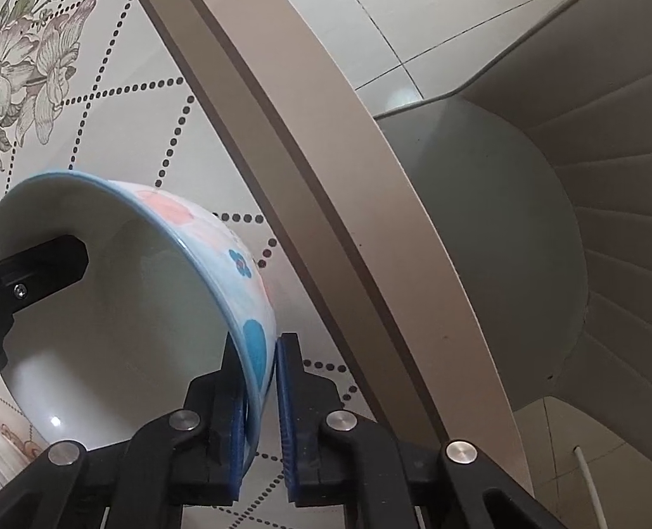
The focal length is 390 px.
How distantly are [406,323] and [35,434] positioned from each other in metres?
0.297

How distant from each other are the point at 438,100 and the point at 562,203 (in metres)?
0.175

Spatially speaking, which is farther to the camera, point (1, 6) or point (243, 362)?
point (1, 6)

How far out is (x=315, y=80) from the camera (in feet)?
0.420

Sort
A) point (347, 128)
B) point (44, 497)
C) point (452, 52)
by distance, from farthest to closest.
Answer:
point (452, 52), point (347, 128), point (44, 497)

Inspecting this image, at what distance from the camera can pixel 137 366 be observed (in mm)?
158

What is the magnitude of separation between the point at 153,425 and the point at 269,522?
0.157 m

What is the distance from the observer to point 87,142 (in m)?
0.155

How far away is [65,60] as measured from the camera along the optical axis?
148mm

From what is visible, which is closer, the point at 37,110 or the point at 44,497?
the point at 44,497

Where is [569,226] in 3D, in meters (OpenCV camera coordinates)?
(0.272, -0.037, 0.370)

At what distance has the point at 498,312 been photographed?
41.4 centimetres

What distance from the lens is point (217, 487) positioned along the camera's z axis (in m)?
0.064

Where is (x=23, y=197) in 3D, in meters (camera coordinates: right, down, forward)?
(-0.090, -0.019, 0.090)

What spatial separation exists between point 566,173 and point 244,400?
0.384 metres

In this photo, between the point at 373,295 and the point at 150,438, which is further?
the point at 373,295

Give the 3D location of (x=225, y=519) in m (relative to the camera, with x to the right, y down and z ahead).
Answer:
(-0.053, 0.154, 0.192)

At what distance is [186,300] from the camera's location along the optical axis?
0.144 meters

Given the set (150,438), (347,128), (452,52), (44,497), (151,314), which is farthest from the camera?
(452,52)

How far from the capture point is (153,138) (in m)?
0.147

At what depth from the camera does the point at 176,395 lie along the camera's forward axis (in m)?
0.159

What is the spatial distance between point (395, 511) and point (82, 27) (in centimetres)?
22.5

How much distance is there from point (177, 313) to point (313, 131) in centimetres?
8.8
